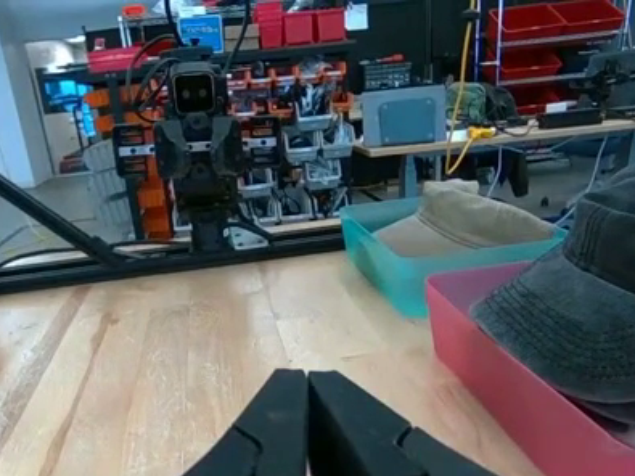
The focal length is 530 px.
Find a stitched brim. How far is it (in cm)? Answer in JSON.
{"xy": [621, 348], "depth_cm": 30.1}
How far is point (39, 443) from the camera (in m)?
0.404
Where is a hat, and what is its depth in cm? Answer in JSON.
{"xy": [627, 315], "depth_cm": 30.3}
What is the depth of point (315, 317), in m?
0.564
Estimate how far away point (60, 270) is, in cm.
74.6
